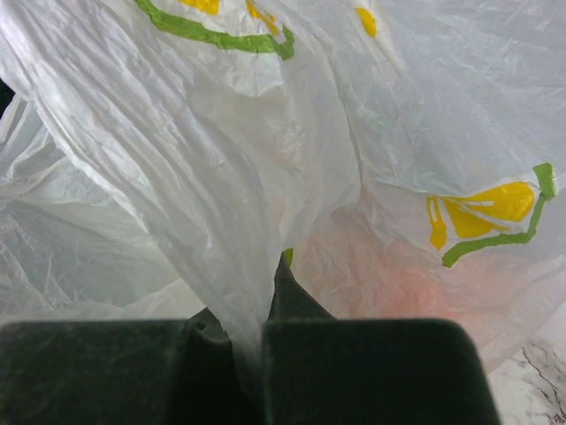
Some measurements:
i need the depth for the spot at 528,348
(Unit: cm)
Estimated at 20.4 centimetres.
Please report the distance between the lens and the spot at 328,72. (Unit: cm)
Close to 20.6 centimetres.
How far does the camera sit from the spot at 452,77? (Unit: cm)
Somewhere near 20.6 centimetres.
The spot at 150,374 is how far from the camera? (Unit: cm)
About 3.1 centimetres.
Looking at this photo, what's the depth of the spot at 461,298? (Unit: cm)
Depth: 20.2 centimetres.
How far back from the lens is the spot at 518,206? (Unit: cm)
I'd say 19.0 centimetres.
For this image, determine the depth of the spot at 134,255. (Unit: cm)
20.8 centimetres.
